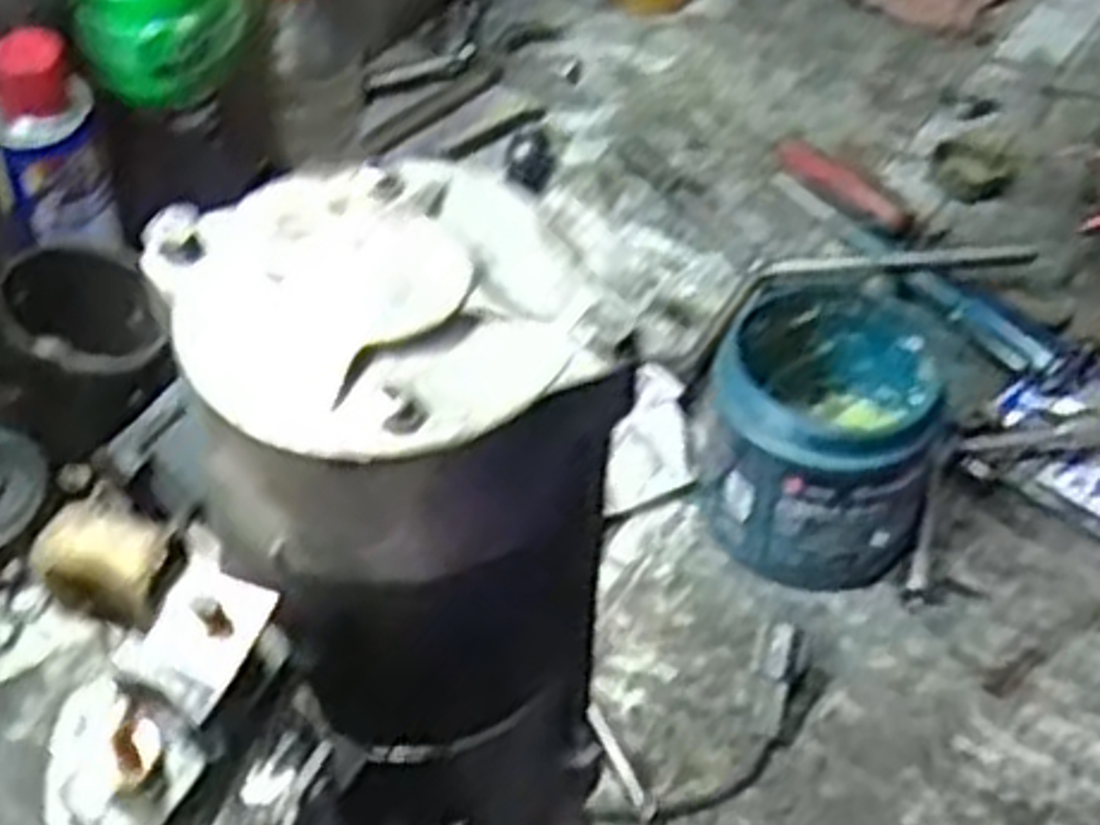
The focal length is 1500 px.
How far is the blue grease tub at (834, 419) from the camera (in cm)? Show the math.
Opposite edges: (818, 285), (818, 591)
Actual size ≈ 13.2 cm
Size in the image = 591 - 285 = 306 px
Distance from the camera = focal length × actual size / size in the image = 1500 × 13.2 / 306 = 64.7 cm
